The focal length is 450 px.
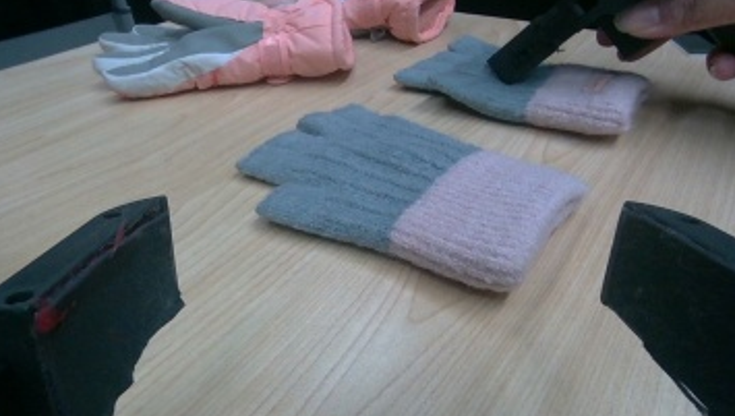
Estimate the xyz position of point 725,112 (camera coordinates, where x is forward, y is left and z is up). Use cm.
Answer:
(27.7, -21.5, 5.7)

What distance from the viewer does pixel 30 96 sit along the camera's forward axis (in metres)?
0.351

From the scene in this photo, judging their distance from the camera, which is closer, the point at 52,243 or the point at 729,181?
the point at 52,243

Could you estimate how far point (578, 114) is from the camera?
0.843ft

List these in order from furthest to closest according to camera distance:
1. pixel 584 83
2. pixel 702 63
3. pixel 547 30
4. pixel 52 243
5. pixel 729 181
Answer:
pixel 702 63 > pixel 584 83 > pixel 547 30 > pixel 729 181 > pixel 52 243

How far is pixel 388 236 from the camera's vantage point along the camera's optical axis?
7.05 inches

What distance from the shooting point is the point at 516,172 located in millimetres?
199

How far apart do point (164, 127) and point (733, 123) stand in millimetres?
349

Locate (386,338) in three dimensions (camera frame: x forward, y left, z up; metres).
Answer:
(0.154, -0.006, -0.045)

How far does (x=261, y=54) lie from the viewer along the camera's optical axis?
0.320 metres

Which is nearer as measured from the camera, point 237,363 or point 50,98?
point 237,363

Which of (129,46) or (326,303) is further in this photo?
(129,46)

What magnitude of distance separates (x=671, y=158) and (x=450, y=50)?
172 mm

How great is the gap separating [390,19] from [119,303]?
1.194 feet

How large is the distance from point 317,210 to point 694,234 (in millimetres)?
142

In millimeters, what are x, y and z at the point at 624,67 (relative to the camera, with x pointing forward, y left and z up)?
(339, -191, 105)

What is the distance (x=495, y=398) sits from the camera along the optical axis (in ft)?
0.447

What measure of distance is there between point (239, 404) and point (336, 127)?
0.162 metres

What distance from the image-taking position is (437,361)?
147mm

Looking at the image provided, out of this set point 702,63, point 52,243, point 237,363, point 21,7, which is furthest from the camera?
point 21,7

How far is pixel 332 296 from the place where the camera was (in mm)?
170

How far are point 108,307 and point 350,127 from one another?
20.0cm

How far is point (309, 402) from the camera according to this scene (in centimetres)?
13.6
